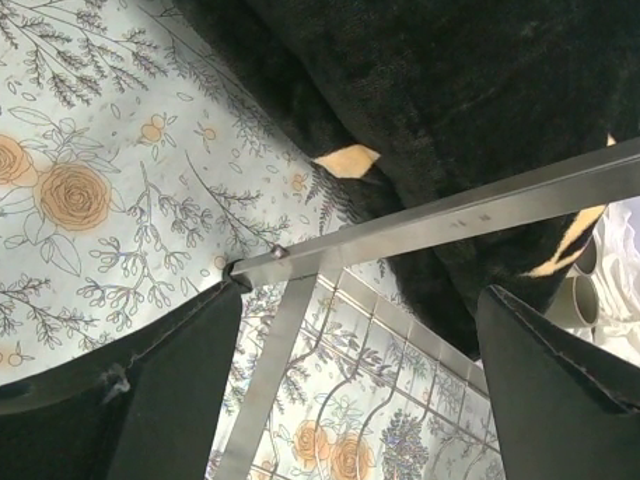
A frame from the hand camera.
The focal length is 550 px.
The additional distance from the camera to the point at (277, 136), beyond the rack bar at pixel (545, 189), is twenty-three centimetres.
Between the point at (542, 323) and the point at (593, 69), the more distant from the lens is the point at (593, 69).
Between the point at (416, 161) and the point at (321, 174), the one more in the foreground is the point at (416, 161).
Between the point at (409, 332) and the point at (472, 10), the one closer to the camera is the point at (472, 10).
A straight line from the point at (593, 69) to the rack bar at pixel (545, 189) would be seventeen centimetres long.
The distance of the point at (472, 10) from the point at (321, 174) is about nineteen centimetres.
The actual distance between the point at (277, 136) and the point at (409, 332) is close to twenty centimetres.
